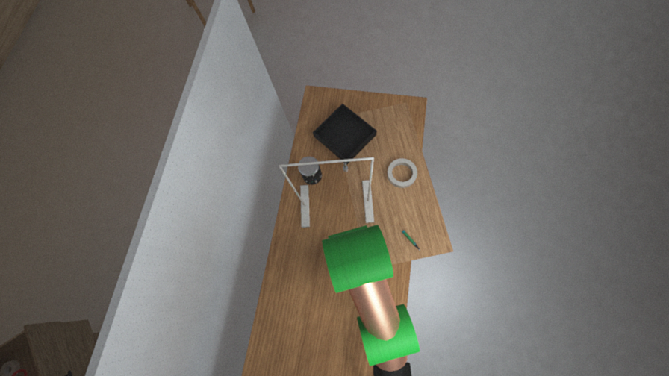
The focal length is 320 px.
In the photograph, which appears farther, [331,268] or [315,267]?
[315,267]

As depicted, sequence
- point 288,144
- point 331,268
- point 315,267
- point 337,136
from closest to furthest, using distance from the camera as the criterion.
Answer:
1. point 331,268
2. point 315,267
3. point 337,136
4. point 288,144

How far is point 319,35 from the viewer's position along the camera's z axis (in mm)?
2446

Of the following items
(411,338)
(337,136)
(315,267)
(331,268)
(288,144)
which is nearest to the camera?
(331,268)

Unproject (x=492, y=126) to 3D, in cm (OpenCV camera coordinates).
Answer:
(103.5, -40.4, 212.7)

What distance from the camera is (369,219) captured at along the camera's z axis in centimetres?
116.5

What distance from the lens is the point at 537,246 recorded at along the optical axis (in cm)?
188.4

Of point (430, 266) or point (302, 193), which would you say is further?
point (430, 266)

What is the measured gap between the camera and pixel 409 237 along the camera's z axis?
1.137 meters

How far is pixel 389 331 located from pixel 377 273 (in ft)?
0.592

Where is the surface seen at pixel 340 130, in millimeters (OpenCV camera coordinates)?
(25, -230, 1290)

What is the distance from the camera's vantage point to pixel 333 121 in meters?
1.304

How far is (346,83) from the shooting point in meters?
2.302

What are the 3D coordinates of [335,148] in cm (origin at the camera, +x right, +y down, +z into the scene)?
(0.4, -15.6, 126.8)

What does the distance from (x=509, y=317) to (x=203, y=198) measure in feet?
5.641

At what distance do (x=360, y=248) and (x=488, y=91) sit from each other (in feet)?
6.661

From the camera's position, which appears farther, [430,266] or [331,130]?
[430,266]

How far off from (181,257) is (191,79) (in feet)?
1.574

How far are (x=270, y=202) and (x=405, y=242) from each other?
2.494ft

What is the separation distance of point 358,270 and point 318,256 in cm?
55.8

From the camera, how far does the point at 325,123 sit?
1276 mm

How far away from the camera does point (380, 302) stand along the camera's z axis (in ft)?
2.196

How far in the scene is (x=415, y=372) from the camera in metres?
1.736
